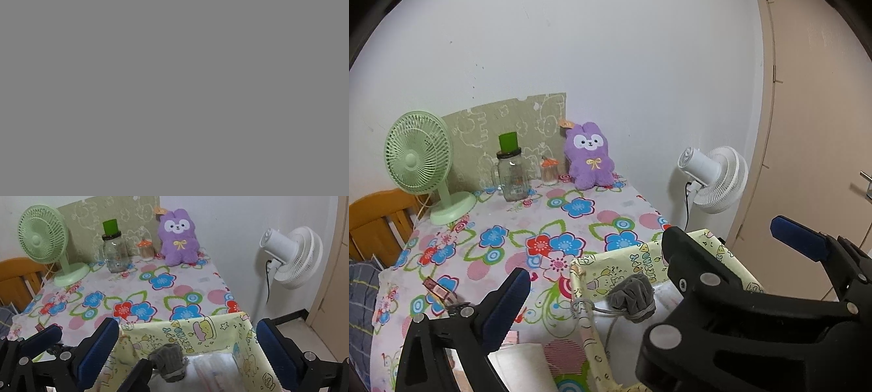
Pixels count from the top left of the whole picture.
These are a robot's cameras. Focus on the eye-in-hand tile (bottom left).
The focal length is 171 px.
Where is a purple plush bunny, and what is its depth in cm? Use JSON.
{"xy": [179, 238], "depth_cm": 58.0}
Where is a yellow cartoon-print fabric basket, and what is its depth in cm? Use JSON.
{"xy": [246, 361], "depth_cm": 20.2}
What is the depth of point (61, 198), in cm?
53.0
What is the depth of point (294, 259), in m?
0.595
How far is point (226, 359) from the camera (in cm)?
26.1
